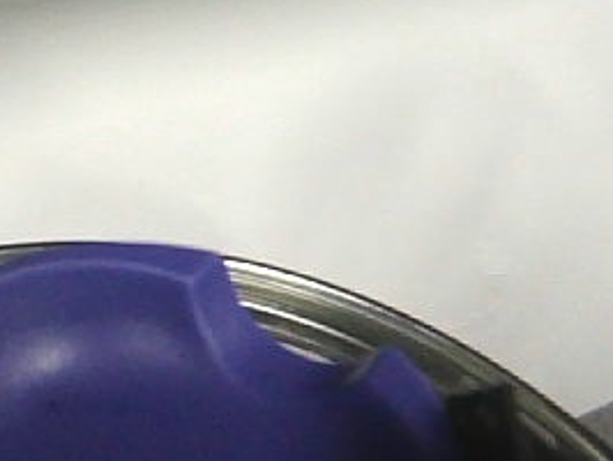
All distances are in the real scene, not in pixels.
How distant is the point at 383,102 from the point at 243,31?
7.2cm

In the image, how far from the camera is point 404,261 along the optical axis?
18.28 inches

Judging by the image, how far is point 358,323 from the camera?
0.204 m

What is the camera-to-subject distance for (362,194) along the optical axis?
1.431 ft

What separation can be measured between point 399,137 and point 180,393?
0.316 m

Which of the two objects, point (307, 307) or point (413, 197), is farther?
point (413, 197)

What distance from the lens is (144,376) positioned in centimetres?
12.8

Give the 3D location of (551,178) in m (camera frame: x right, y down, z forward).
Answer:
(0.102, -0.022, 0.496)

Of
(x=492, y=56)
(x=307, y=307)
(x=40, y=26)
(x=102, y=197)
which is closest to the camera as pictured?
(x=307, y=307)

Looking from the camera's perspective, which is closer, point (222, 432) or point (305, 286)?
point (222, 432)

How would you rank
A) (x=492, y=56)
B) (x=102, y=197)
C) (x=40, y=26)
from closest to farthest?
(x=40, y=26), (x=102, y=197), (x=492, y=56)

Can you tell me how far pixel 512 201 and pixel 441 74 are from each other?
0.078 m

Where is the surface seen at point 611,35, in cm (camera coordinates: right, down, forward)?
(12.3, -8.0, 48.1)

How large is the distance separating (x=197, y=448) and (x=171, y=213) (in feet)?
0.877

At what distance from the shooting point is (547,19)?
17.92 inches

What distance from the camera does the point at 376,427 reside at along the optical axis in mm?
123

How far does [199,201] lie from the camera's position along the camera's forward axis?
392 mm

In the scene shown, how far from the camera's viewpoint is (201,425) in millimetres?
125

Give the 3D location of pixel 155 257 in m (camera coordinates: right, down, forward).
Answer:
(-0.018, 0.003, 0.135)

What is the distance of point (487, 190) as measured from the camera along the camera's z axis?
1.563ft

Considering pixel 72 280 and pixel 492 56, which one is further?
pixel 492 56

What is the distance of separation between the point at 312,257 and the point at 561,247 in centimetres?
13.7

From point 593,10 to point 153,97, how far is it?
7.82 inches
